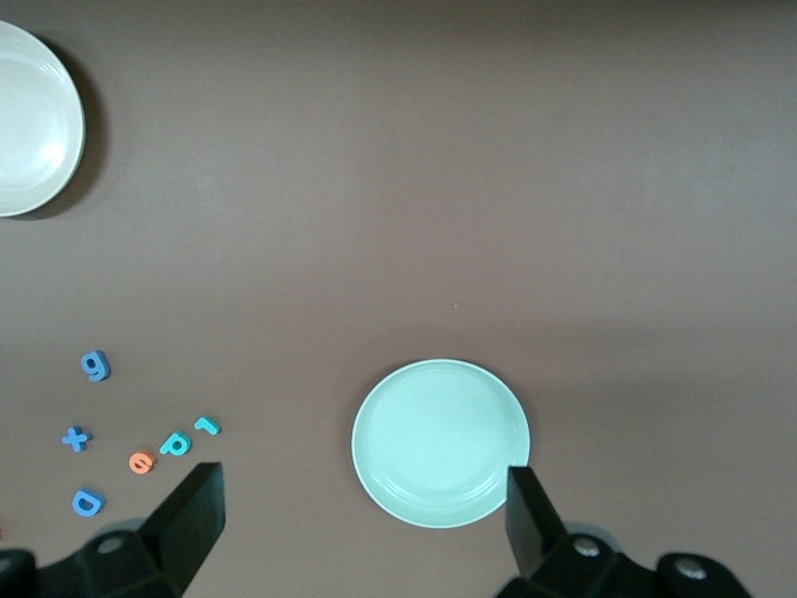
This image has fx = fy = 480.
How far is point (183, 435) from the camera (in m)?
0.56
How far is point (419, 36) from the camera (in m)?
0.50
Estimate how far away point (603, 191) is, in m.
0.52
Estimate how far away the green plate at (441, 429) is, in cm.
55.8
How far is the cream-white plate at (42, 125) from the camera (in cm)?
48.9
